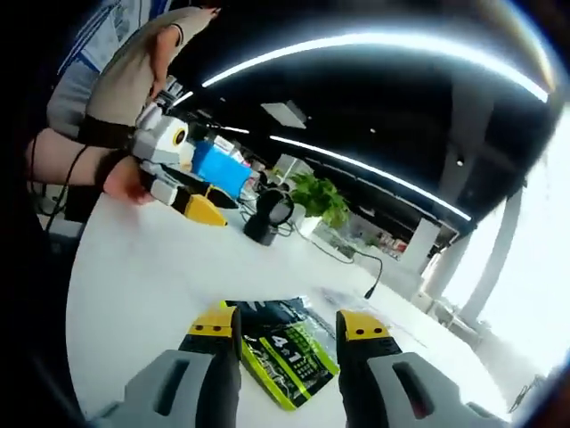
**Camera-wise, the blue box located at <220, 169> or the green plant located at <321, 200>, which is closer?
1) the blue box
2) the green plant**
1

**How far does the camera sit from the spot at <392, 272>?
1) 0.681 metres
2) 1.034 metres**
2

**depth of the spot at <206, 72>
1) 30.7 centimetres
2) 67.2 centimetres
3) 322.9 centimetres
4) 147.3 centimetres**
3

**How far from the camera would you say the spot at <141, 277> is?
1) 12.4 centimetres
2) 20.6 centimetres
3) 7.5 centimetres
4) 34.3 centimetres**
1

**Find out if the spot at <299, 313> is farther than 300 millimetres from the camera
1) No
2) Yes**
1

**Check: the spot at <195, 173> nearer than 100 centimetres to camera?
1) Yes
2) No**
1

